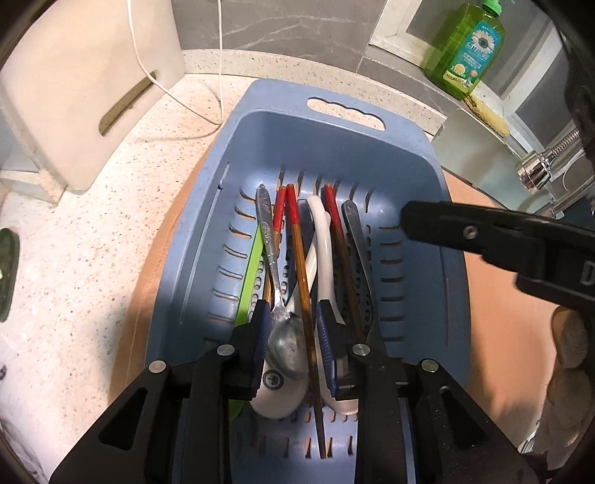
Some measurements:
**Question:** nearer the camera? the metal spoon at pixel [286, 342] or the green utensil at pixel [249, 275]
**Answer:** The metal spoon

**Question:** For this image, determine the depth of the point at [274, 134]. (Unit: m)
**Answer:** Around 0.170 m

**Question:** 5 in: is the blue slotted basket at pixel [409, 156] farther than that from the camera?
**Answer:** Yes

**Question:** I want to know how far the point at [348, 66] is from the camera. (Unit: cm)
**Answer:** Around 27.1 cm

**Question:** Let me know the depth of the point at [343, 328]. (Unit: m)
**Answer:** Around 0.092 m

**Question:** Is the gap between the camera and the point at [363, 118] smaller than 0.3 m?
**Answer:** Yes

